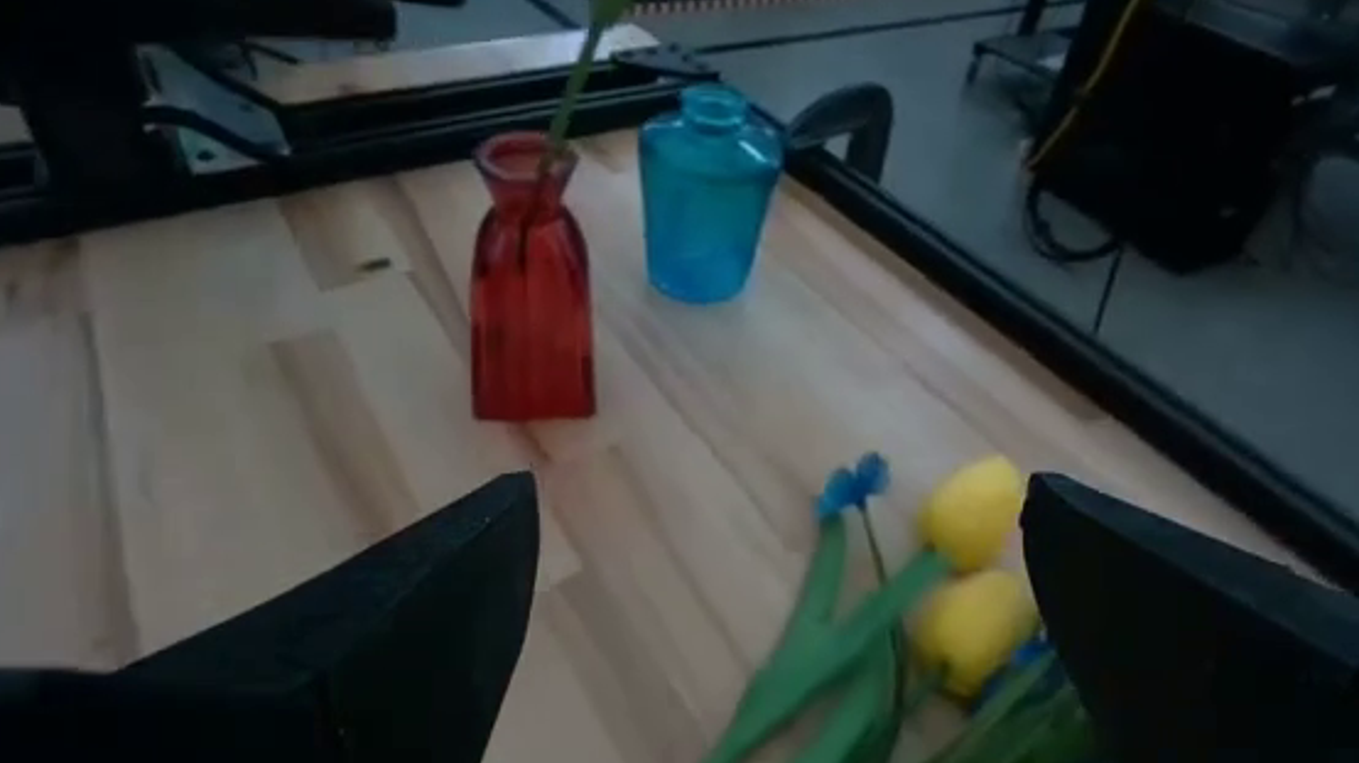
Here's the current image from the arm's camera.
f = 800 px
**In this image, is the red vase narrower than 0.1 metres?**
yep

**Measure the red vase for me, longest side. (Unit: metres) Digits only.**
0.116

